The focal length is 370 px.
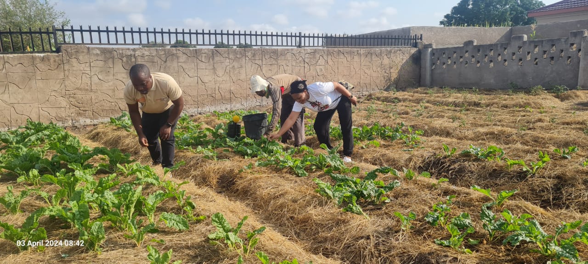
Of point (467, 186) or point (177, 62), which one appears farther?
point (177, 62)

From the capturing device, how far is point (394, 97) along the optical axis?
36.8 feet

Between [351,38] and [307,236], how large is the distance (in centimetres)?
1028

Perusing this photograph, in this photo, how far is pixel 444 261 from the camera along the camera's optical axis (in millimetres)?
2404

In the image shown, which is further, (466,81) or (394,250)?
(466,81)

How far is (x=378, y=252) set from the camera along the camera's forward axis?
2.66m

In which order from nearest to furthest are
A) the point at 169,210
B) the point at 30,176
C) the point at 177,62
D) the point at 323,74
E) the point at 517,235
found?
the point at 517,235, the point at 169,210, the point at 30,176, the point at 177,62, the point at 323,74

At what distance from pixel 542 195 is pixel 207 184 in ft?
11.7

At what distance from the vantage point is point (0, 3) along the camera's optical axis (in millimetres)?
21875

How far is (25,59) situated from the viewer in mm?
7516

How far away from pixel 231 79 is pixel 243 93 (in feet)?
1.76

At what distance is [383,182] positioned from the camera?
355 centimetres

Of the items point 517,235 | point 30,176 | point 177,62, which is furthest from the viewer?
point 177,62

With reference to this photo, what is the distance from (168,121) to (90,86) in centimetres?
515

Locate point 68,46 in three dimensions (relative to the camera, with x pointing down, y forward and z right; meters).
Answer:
(-1.86, 7.98, -4.86)

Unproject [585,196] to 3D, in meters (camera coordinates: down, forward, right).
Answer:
(0.60, 3.44, 2.71)

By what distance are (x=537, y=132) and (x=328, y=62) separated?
6727 millimetres

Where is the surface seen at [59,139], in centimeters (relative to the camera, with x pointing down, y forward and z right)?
(11, 563, -357)

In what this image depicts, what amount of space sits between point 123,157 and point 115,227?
5.66 feet

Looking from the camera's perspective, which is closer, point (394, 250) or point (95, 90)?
point (394, 250)

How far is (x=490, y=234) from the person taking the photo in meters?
2.62

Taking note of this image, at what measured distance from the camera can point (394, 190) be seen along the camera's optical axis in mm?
3646

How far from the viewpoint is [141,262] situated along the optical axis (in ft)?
7.72
